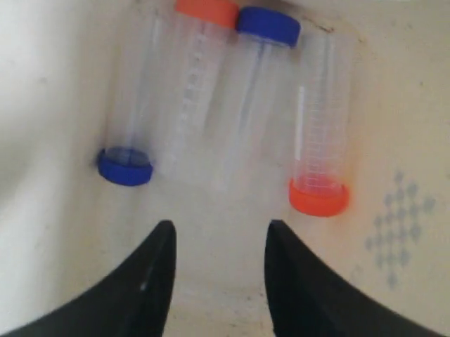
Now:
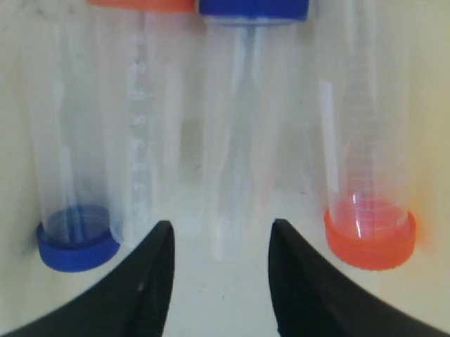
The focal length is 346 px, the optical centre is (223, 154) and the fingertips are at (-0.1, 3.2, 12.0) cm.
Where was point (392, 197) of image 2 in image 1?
[332, 170]
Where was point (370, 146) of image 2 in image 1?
[322, 134]
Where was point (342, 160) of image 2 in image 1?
[305, 141]
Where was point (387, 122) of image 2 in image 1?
[334, 121]
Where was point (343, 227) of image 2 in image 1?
[299, 184]
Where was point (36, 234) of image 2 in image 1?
[98, 156]
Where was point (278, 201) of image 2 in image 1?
[261, 167]
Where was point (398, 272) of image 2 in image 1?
[331, 221]
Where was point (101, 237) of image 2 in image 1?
[143, 165]
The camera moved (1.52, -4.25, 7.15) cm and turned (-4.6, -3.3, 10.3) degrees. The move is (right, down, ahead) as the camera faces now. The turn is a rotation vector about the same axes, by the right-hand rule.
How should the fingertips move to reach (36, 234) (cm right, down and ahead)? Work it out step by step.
In image 1: (98, 156)
Lens distortion: small
With the camera's turn undone = (98, 156) rotated by (4.6, 3.3, -10.3) degrees = (120, 149)
Disparity in y = 149 − 234 = -85 px
Pixels from centre = 149 − 154 = -5 px
Depth = (focal length × move down − pixels from centre × move ahead) ÷ disparity = (346 × (-4.25) − (-5) × 7.15) ÷ (-85) = (-1470.5 − (-35.75)) ÷ (-85) = -1434.75 ÷ (-85) = 16.9 cm
Right of the camera = (x − centre x) × depth ÷ focal length = (36 − 223) × 16.9 ÷ 346 = -9.1 cm
Down from the camera = (y − centre y) × depth ÷ focal length = (234 − 154) × 16.9 ÷ 346 = 3.9 cm
From the fingertips = (right, down, depth) − fingertips = (-9.1, 3.9, 16.9) − (-0.1, 3.2, 12.0) = (-9.0, 0.7, 4.9) cm
Between the fingers? no
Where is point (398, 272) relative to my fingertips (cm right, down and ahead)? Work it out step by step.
In image 1: (331, 221)
Lens distortion: small
With the camera's turn undone = (331, 221) rotated by (4.6, 3.3, -10.3) degrees = (360, 171)
Disparity in y = 171 − 272 = -101 px
Pixels from centre = 171 − 154 = 17 px
Depth = (focal length × move down − pixels from centre × move ahead) ÷ disparity = (346 × (-4.25) − 17 × 7.15) ÷ (-101) = (-1470.5 − 121.55) ÷ (-101) = -1592.05 ÷ (-101) = 15.8 cm
Right of the camera ≈ 7.8 cm
Down from the camera ≈ 5.3 cm
From the fingertips = (right, down, depth) − fingertips = (7.8, 5.3, 15.8) − (-0.1, 3.2, 12.0) = (7.9, 2.1, 3.8) cm
Between the fingers? no
